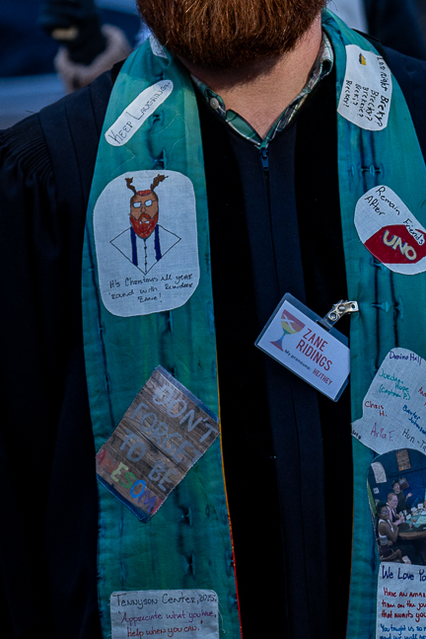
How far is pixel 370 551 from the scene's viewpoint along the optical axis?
7.55ft

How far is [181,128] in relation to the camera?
237 centimetres

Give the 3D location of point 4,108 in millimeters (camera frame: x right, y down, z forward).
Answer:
(-1113, -1126, 10072)

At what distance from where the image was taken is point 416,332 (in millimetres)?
2321

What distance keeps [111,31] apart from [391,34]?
2.00 feet

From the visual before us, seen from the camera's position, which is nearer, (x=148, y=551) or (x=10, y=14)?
(x=148, y=551)

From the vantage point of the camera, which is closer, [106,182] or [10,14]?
[106,182]

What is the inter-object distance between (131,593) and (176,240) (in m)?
0.43

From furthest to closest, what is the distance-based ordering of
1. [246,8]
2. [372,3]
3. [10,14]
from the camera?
[10,14] > [372,3] > [246,8]

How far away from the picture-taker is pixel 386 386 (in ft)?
7.57

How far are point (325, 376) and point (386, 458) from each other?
13cm

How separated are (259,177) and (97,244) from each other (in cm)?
22

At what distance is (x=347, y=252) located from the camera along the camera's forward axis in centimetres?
233

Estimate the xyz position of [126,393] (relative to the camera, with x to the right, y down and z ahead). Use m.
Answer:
(-0.11, 0.09, 2.32)

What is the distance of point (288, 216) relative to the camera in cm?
234

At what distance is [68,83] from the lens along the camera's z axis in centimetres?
416

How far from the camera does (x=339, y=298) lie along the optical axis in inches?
91.4

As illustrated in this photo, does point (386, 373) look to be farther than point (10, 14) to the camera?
No

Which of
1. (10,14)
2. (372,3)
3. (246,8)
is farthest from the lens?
(10,14)

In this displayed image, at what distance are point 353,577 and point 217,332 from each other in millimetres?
339

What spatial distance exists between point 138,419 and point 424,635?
0.44 meters

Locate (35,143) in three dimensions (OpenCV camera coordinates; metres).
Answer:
(-0.23, -0.22, 2.41)

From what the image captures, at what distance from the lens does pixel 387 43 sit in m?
3.97
